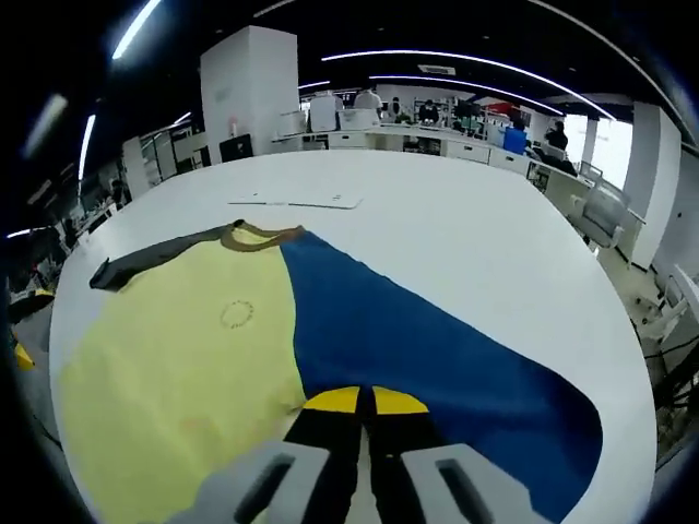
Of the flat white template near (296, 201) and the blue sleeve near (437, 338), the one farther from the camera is the flat white template.
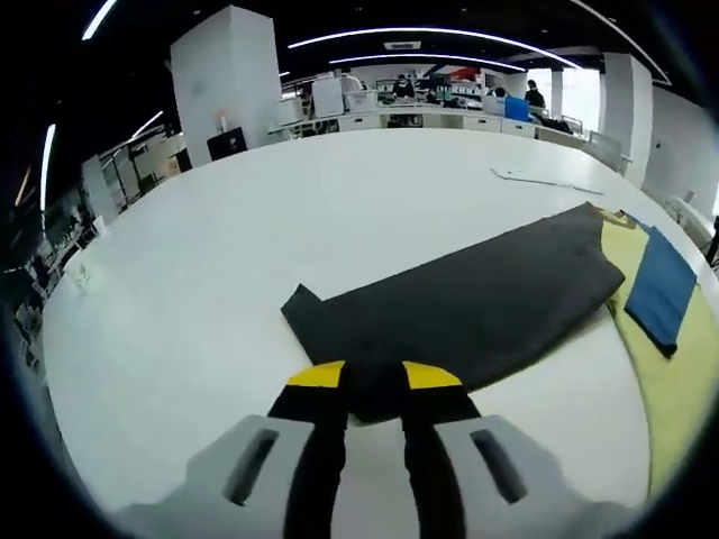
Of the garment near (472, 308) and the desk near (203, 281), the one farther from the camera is the desk.
